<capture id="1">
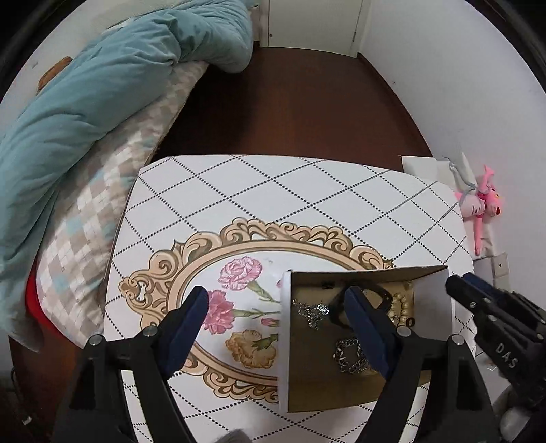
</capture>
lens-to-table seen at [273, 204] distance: 26.1 centimetres.
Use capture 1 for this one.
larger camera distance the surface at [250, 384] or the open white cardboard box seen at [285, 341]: The surface at [250, 384].
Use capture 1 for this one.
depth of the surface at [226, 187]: 26.7 centimetres.
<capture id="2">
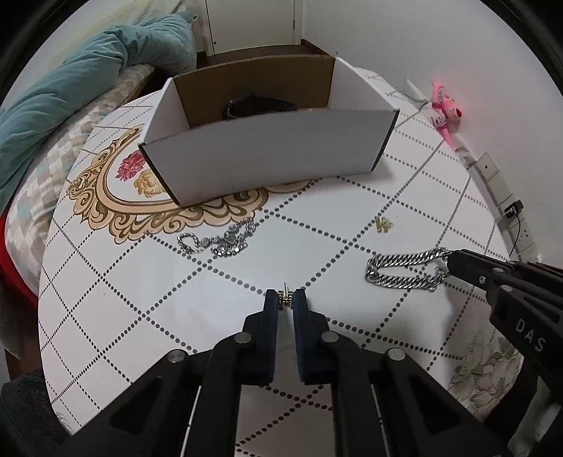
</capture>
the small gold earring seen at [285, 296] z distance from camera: 13.8 centimetres.
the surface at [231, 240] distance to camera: 15.5 centimetres.
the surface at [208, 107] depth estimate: 19.6 centimetres.
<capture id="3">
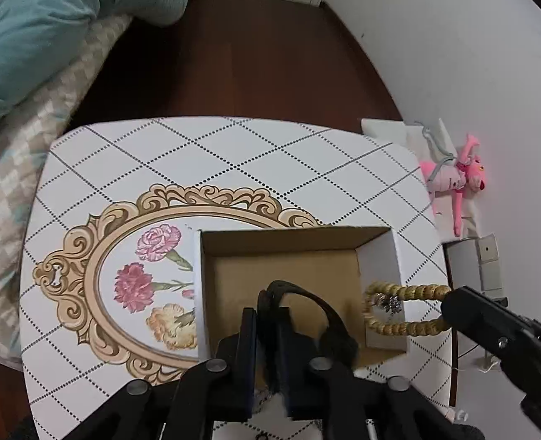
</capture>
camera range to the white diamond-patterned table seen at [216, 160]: 28.9 centimetres.
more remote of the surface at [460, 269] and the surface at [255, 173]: The surface at [460, 269].
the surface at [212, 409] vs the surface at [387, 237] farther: The surface at [387, 237].
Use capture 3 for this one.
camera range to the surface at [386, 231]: 23.1 centimetres.
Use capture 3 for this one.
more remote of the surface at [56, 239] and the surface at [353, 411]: The surface at [56, 239].
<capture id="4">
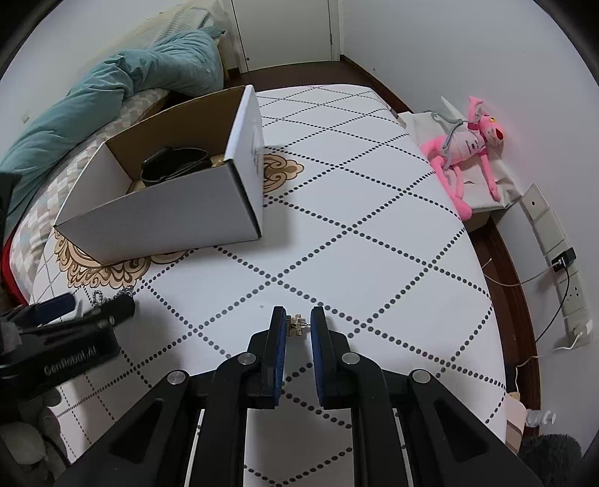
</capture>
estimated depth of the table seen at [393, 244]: 15.1 centimetres.
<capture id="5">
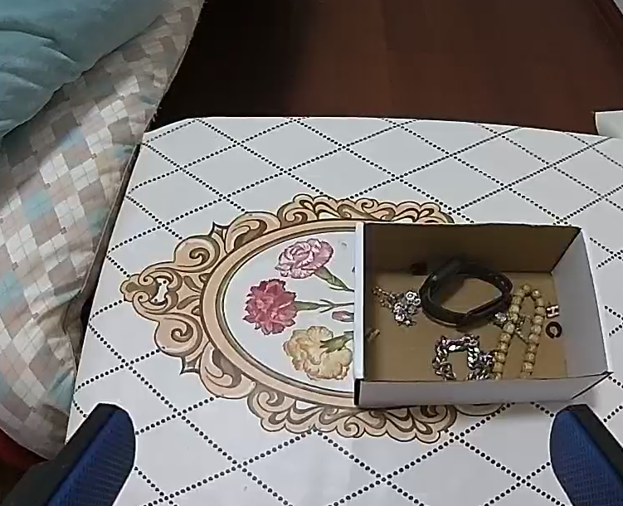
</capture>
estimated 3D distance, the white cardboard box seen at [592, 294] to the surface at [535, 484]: 15.1 centimetres.
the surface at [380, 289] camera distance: 41.7 centimetres.
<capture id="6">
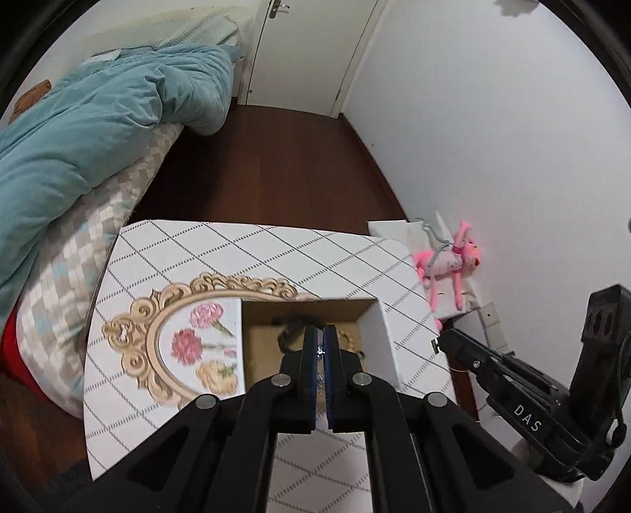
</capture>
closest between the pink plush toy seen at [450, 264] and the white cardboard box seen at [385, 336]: The white cardboard box.
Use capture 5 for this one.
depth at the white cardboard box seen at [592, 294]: 33.2 centimetres.
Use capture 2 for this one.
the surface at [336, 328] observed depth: 12.9 centimetres.
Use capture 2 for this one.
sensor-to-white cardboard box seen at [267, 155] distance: 14.2 centimetres.
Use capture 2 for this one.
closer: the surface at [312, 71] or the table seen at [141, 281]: The table seen at [141, 281].
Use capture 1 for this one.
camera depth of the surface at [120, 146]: 27.6 centimetres.
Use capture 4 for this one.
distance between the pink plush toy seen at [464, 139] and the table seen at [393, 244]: 60.2 centimetres.
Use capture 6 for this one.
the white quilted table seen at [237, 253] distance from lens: 36.8 centimetres.
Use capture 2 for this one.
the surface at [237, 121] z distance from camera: 11.0 centimetres.
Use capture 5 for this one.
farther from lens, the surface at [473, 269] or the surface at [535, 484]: The surface at [473, 269].
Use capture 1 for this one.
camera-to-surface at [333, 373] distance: 18.7 centimetres.
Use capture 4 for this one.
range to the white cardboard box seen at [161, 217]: 12.9 centimetres.
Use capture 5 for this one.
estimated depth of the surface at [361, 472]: 34.7 centimetres.
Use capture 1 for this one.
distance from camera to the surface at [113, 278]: 21.4 centimetres.
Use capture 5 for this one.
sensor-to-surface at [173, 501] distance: 34.2 centimetres.
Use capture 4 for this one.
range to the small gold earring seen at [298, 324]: 13.0 centimetres.
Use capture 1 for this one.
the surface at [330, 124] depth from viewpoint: 96.1 centimetres.
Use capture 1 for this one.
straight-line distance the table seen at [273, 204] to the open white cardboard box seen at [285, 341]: 16.7 centimetres.
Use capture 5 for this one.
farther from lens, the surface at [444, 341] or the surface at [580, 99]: The surface at [580, 99].
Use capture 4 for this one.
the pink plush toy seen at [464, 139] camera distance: 46.3 centimetres.
